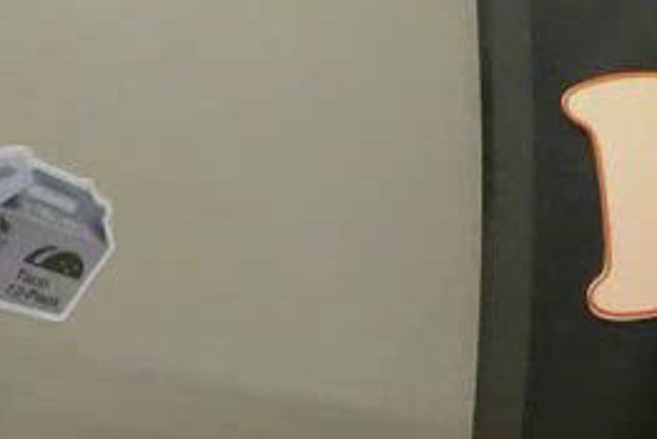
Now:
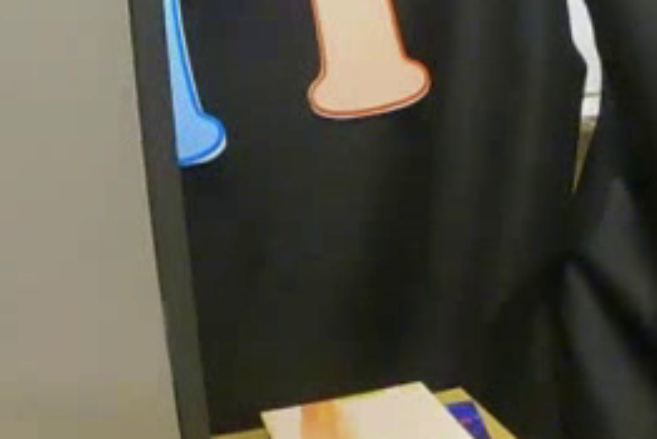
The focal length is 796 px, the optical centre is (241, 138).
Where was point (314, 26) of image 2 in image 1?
[602, 216]
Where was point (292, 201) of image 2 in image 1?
[555, 411]
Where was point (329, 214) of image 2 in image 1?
[591, 427]
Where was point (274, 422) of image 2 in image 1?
out of view
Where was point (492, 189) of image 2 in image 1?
out of view
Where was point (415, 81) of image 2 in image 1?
out of view
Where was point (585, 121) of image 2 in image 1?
out of view
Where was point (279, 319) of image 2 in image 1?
out of view
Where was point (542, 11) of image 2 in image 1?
out of view
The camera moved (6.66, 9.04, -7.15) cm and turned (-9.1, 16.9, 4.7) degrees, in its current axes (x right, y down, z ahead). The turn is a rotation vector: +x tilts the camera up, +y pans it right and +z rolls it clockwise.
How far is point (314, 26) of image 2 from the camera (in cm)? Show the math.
In image 1: (602, 216)
Lens distortion: too large to triangulate
Depth ≈ 99.0 cm
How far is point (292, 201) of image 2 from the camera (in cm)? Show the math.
In image 1: (555, 411)
Lens distortion: too large to triangulate
Depth ≈ 98.5 cm
